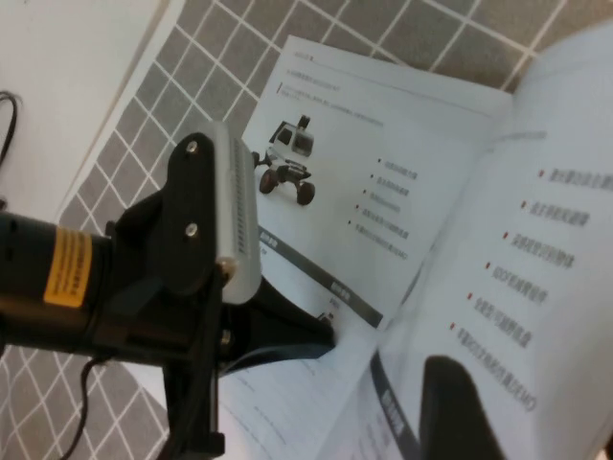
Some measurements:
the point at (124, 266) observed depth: 268 mm.
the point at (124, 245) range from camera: 274 mm.
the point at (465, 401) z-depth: 95 mm.
